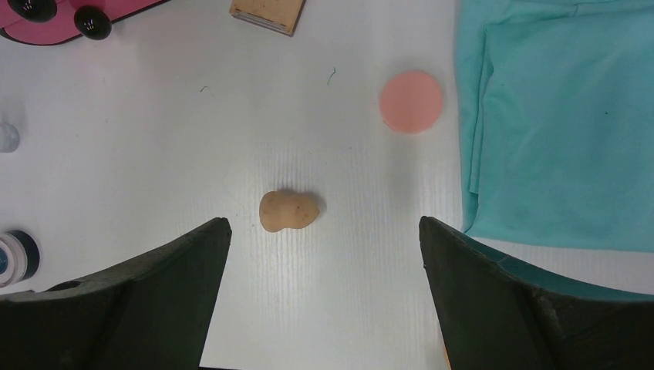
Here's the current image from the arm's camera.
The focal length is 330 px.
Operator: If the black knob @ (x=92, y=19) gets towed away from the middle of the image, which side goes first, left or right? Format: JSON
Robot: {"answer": "left"}
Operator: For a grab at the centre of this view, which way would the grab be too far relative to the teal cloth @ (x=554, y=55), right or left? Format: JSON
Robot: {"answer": "left"}
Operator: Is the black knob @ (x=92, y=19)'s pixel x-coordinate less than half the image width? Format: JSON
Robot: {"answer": "yes"}
